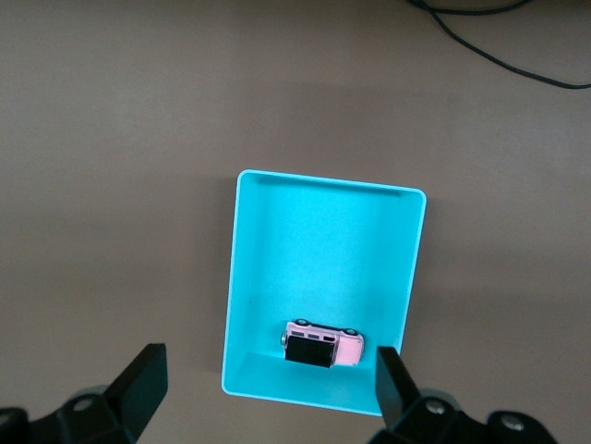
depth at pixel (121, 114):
556 mm.
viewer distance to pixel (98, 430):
95 mm.
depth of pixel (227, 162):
556 mm.
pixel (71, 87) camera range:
556 mm.
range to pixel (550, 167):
524 mm.
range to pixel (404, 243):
496 mm.
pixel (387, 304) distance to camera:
546 mm.
